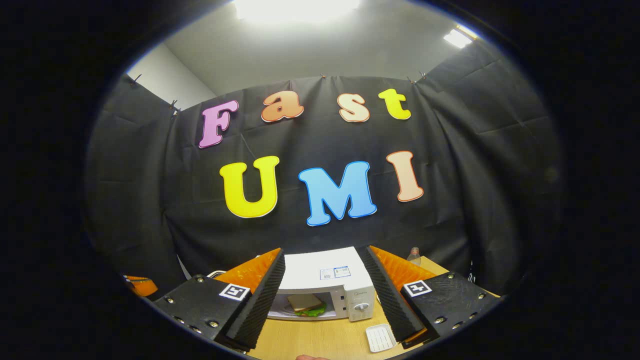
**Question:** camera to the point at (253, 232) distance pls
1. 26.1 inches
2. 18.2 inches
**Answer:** 1

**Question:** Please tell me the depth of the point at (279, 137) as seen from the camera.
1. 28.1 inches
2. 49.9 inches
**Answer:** 1

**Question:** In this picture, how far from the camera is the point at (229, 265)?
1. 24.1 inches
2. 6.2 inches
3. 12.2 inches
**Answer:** 1

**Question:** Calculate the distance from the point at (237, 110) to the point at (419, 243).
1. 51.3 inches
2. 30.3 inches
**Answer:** 1

